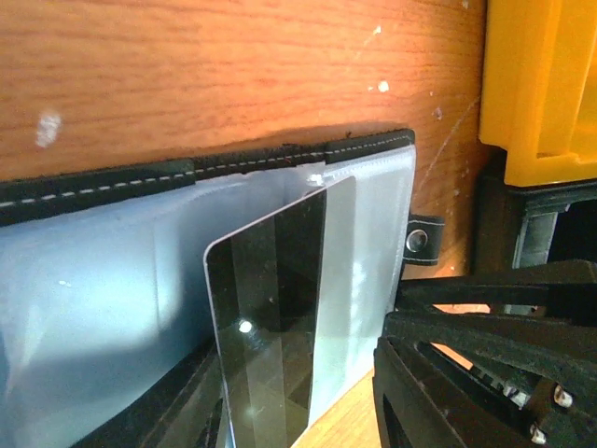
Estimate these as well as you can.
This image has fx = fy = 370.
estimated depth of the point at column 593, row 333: 11.4 cm
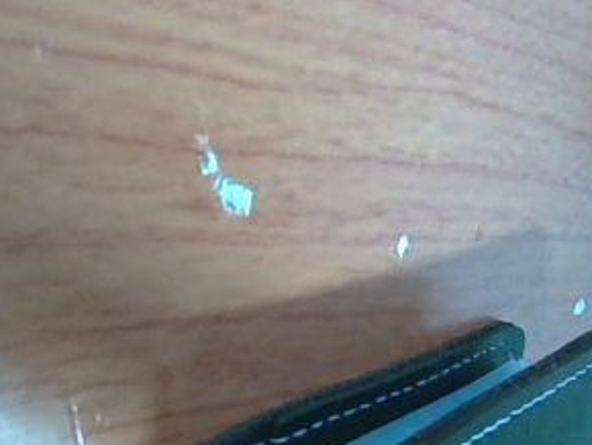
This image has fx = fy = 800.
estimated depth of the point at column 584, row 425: 11.7 cm
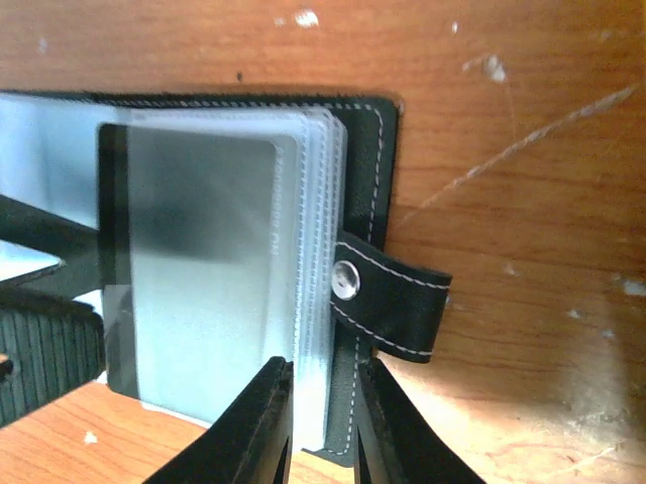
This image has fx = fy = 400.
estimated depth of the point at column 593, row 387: 9.1 cm
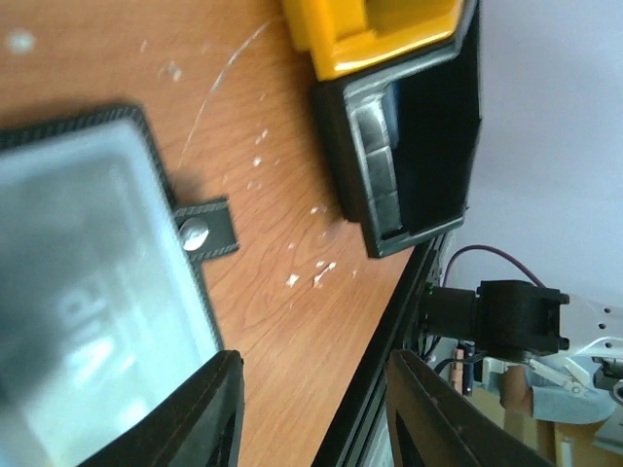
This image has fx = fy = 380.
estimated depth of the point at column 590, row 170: 59.7 cm
